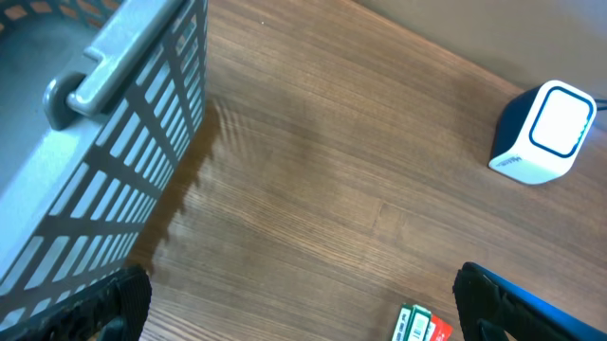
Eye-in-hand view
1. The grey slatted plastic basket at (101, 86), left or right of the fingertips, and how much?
It comes to 75 mm to the left.
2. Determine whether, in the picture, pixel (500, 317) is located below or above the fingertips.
Pixel (500, 317) appears below the fingertips in the picture.
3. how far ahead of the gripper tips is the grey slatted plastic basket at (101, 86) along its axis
Roughly 47 mm.
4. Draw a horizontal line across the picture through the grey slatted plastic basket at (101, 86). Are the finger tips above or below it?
In the picture, the finger tips are below the grey slatted plastic basket at (101, 86).
